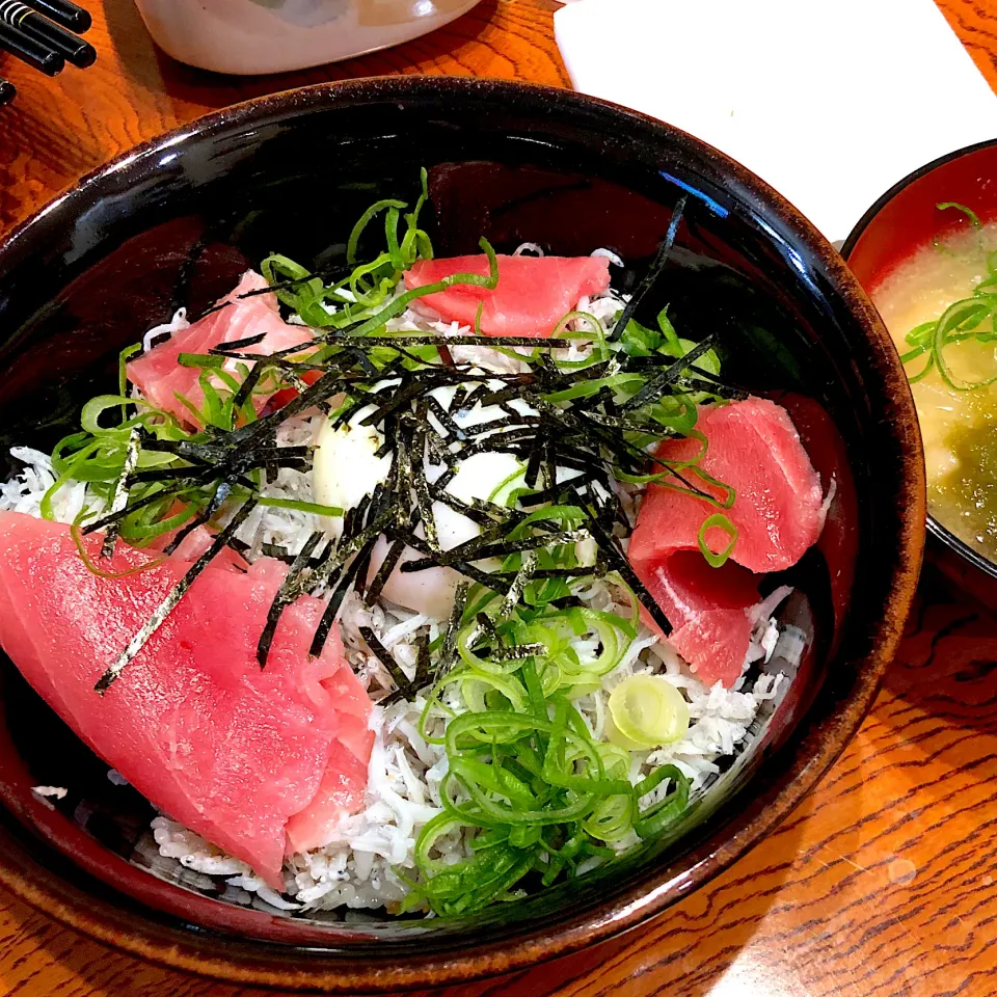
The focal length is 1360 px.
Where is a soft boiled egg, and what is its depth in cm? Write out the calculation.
Location: (369, 469)
Edge pixels: (329, 420), (460, 580)
Apparent size = √((460 − 329)² + (580 − 420)²) = 207 px
Physical size ≈ 4.1 cm
Distance from the camera = focal length × physical size / apparent size = 1360 × 4.1 / 207 = 26.9 cm
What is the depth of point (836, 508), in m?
0.255
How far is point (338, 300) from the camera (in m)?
0.300
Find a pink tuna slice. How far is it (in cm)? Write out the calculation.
Location: (755, 516)
Edge pixels: (686, 659), (770, 402)
Apparent size = √((770 − 686)² + (659 − 402)²) = 270 px
Physical size ≈ 5.2 cm
Distance from the camera = focal length × physical size / apparent size = 1360 × 5.2 / 270 = 26.2 cm
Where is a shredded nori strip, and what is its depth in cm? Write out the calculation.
Location: (172, 600)
Edge pixels: (98, 692), (253, 501)
Apparent size = √((253 − 98)² + (692 − 501)²) = 246 px
Physical size ≈ 4.5 cm
Distance from the camera = focal length × physical size / apparent size = 1360 × 4.5 / 246 = 24.9 cm
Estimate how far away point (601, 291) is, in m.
0.294
